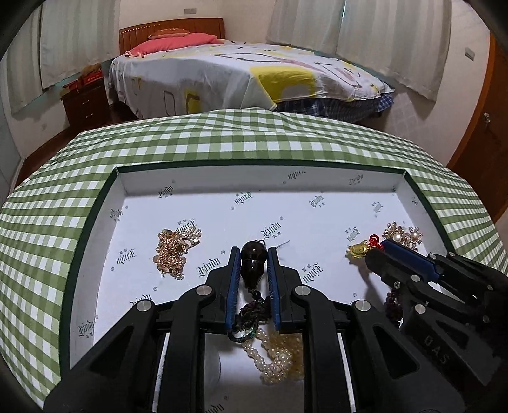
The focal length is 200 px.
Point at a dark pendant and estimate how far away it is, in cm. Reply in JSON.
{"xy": [253, 261], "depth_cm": 11.8}
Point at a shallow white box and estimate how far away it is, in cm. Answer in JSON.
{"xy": [317, 222], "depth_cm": 17.1}
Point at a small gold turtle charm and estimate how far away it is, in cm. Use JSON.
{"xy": [357, 250], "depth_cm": 14.1}
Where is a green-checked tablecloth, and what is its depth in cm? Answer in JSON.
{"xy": [222, 137], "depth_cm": 24.2}
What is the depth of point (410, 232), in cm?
14.9
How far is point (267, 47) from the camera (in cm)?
115.3
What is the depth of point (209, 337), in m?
0.103
